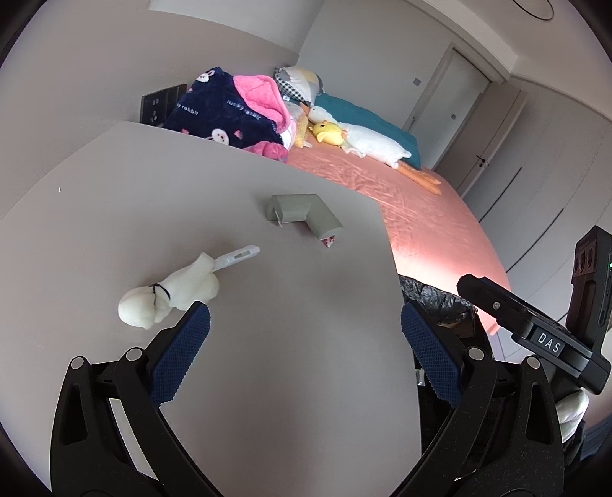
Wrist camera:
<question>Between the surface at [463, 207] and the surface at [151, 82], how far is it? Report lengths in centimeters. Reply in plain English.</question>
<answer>The actual distance between the surface at [151, 82] and the surface at [463, 207] is close to 212.7 cm.</answer>
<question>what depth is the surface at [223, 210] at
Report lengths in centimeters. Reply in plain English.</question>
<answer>The range from the camera to the surface at [223, 210] is 24.2 cm.</answer>
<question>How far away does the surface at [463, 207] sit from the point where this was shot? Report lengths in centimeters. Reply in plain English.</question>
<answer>The surface at [463, 207] lies at roughly 166.5 cm from the camera.</answer>
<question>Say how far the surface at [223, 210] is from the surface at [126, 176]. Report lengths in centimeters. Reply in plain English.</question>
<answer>The distance separating the surface at [223, 210] and the surface at [126, 176] is roughly 13.9 cm.</answer>
